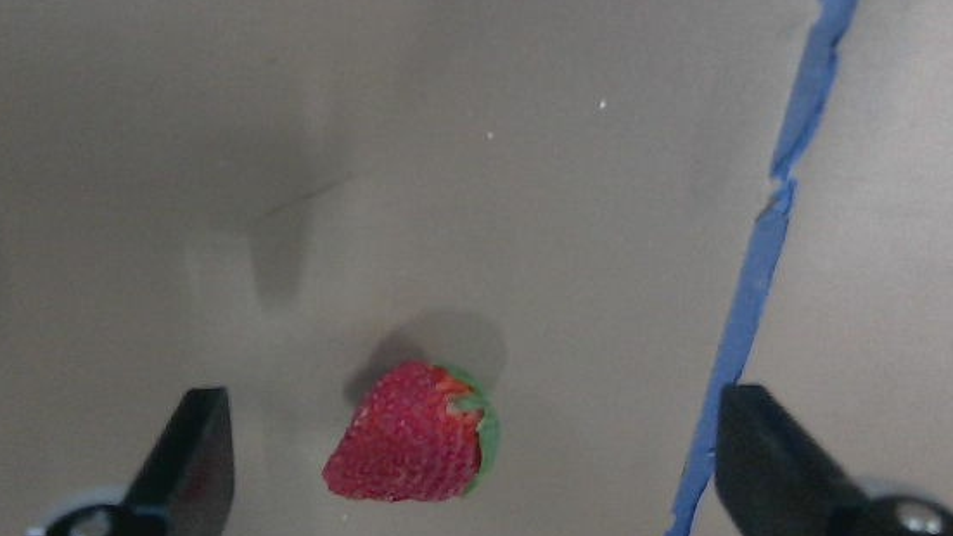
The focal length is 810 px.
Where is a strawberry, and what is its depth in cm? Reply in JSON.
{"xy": [415, 433], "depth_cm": 16.9}
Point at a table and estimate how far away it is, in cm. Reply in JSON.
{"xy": [108, 144], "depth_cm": 15.1}
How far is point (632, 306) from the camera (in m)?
0.196
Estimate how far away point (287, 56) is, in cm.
15.0
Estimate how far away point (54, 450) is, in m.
0.179
